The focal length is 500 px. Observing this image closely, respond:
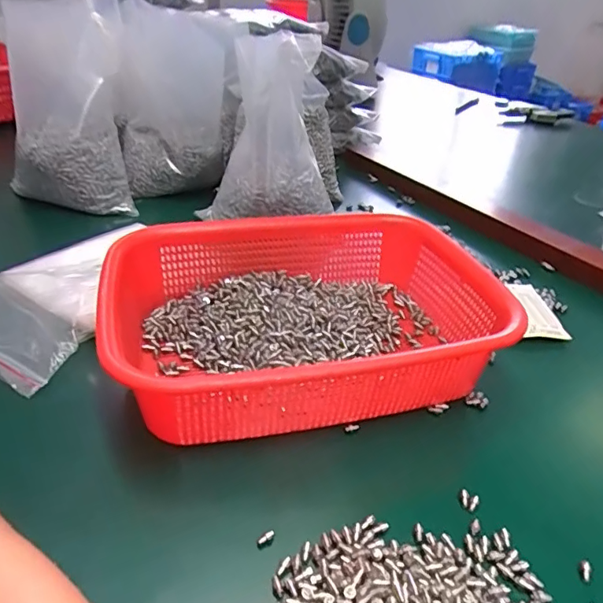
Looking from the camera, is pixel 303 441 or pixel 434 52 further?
pixel 434 52

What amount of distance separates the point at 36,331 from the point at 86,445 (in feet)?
0.385

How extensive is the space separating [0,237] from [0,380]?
0.657 meters

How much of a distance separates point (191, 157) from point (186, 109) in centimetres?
41.2

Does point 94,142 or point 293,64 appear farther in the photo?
point 94,142

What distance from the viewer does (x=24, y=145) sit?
57.5 cm

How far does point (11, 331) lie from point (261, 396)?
0.797 ft

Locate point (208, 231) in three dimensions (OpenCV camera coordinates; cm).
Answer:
(-8.2, -6.1, 44.2)

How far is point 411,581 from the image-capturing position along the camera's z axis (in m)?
0.253

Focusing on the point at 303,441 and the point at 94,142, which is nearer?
the point at 303,441

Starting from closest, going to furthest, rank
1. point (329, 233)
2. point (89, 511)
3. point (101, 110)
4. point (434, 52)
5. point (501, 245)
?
point (89, 511), point (329, 233), point (501, 245), point (101, 110), point (434, 52)

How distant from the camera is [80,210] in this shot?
624 mm

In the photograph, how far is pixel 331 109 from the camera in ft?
2.653

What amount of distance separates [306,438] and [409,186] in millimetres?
464

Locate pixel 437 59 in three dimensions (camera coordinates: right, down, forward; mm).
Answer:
(643, -1145, 2370)

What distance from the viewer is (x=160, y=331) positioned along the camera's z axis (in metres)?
0.413

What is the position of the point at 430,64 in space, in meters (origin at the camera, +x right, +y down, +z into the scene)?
(0.620, -1.140, 2.413)

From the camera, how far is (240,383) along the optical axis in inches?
10.86

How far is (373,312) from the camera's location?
449 mm

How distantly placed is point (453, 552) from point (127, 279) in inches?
11.60

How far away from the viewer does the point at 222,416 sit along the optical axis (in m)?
0.301

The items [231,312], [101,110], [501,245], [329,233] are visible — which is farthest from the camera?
[101,110]

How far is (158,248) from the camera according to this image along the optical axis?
0.429 metres
